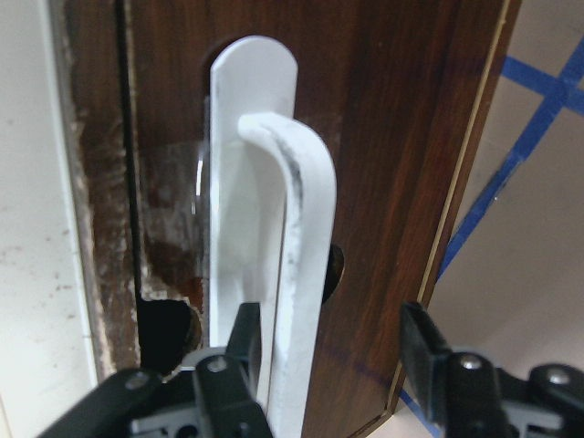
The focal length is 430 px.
Locate a white bar handle and estimate the distance from the camera (millimeters). <307, 274>, 122mm
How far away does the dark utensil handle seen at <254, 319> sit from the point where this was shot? No dark utensil handle in this image.
